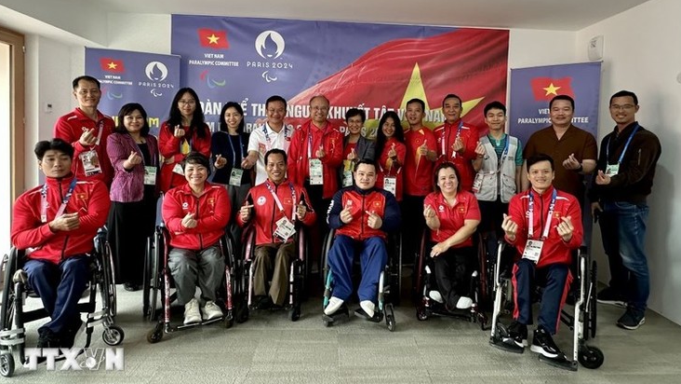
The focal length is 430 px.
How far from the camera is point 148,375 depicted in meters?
2.25

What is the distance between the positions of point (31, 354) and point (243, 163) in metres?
1.88

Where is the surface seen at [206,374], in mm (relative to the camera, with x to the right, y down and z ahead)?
(-703, 952, 2262)

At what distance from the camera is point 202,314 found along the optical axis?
2852 millimetres

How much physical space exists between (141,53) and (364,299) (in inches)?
128

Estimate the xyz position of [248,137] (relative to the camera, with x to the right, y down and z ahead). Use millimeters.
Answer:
(-790, -470, 3723)

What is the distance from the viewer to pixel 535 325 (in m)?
3.02

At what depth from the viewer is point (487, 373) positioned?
231 centimetres

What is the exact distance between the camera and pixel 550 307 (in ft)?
8.12

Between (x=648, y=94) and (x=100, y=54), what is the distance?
4922 mm

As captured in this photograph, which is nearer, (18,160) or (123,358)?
(123,358)

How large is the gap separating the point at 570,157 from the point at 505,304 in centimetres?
127

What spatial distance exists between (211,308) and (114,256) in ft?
3.62

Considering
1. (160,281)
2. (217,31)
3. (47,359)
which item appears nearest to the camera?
(47,359)

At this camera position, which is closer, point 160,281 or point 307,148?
point 160,281

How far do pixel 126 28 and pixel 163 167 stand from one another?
1843 mm

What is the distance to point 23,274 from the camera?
90.2 inches

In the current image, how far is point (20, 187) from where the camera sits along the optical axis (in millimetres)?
3858

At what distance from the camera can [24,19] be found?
3.43m

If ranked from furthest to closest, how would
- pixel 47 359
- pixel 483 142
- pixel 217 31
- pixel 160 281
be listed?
pixel 217 31 → pixel 483 142 → pixel 160 281 → pixel 47 359

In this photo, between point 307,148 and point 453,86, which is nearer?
point 307,148

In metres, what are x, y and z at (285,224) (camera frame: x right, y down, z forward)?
(-0.39, 0.23, 3.06)

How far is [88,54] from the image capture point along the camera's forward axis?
4164 millimetres
